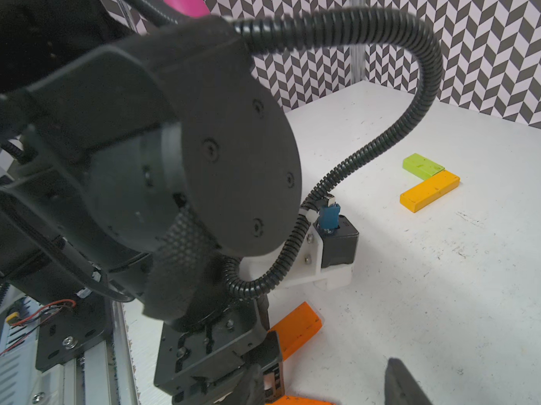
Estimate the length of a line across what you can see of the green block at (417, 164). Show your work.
Physical size ≈ 5.5 cm
Edges: (404, 158), (435, 174)
Apparent size = sqrt((435 - 404)^2 + (174 - 158)^2) = 35 px
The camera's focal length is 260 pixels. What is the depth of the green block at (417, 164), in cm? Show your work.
Distance from the camera = focal length * physical size / apparent size = 260 * 5.5 / 35 = 40.9 cm
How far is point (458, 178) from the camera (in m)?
0.385
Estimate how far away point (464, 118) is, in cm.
52.9
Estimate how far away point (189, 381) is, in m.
0.148
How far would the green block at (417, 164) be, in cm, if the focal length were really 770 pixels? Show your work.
Distance from the camera = focal length * physical size / apparent size = 770 * 5.5 / 35 = 121.0 cm
